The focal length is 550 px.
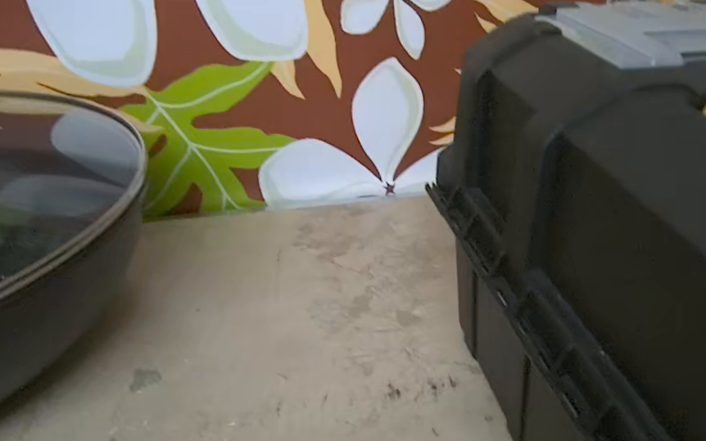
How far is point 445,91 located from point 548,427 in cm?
36.6

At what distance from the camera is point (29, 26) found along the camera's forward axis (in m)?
0.48

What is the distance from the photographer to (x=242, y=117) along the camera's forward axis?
522mm

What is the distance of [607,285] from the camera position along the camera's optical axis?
0.528 feet

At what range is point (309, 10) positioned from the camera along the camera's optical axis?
48.9 centimetres

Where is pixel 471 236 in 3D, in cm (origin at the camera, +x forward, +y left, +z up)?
(25.5, -5.7, -0.7)

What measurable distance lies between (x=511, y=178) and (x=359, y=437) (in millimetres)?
153

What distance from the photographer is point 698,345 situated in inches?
4.75

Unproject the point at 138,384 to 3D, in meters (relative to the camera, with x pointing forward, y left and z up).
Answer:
(0.347, 0.116, -0.090)

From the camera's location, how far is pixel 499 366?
27.5 centimetres

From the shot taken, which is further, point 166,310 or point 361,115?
point 361,115

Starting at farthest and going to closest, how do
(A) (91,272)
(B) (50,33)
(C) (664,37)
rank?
1. (B) (50,33)
2. (A) (91,272)
3. (C) (664,37)

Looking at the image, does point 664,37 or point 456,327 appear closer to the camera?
point 664,37

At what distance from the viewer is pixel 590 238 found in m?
0.17

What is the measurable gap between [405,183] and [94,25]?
268 mm

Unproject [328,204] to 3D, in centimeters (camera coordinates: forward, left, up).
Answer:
(56.1, 1.7, 1.1)

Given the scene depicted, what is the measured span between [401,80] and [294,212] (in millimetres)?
146

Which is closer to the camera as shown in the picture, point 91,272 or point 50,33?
point 91,272

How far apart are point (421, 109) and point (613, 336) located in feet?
1.29

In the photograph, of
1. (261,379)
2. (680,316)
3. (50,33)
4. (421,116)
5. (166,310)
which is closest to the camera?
(680,316)

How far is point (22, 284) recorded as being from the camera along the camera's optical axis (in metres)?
0.27

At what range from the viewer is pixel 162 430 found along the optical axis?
1.029 ft

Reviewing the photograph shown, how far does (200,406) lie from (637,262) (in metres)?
0.26
